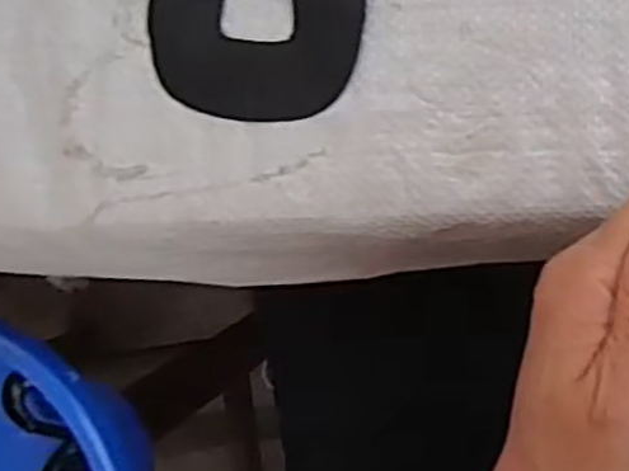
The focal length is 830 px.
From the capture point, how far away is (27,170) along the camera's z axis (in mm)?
348

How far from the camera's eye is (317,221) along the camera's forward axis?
31.5cm

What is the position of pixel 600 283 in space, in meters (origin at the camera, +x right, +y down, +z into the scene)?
(0.076, 0.013, 0.214)

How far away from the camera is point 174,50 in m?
0.329

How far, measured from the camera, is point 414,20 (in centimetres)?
29.5

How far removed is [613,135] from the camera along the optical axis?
27.2 cm

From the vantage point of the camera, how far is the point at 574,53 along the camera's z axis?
0.902 feet

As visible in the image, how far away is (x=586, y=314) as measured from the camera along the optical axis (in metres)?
0.214

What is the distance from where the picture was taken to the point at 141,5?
1.093ft

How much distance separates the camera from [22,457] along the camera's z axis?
0.692 meters
